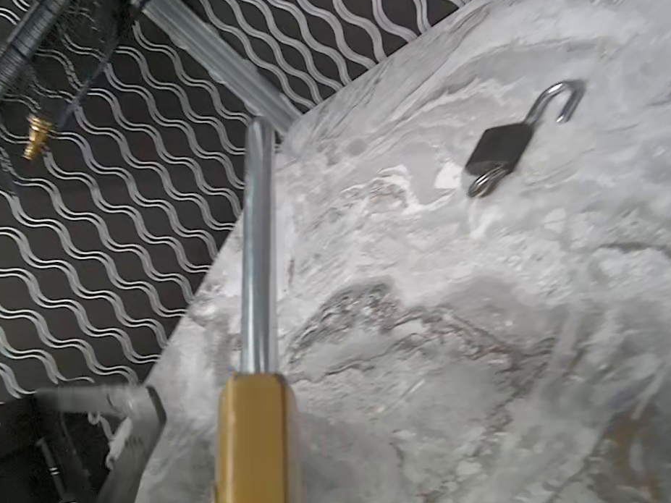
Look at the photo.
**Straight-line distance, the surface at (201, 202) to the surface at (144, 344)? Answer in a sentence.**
The surface at (201, 202) and the surface at (144, 344) are 0.243 m apart.

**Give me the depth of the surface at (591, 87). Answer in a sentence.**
The photo places the surface at (591, 87) at a depth of 0.309 m.

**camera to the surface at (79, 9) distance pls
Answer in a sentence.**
In camera coordinates, the surface at (79, 9) has a depth of 0.714 m.

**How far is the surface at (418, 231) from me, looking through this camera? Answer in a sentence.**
The surface at (418, 231) lies at roughly 0.357 m from the camera.

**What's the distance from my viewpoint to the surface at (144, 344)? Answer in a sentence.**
The photo places the surface at (144, 344) at a depth of 0.736 m.

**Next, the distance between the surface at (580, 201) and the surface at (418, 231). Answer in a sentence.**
From the surface at (580, 201) to the surface at (418, 231) it is 0.112 m.

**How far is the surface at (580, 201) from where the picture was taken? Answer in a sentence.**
The estimated depth of the surface at (580, 201) from the camera is 0.264 m.

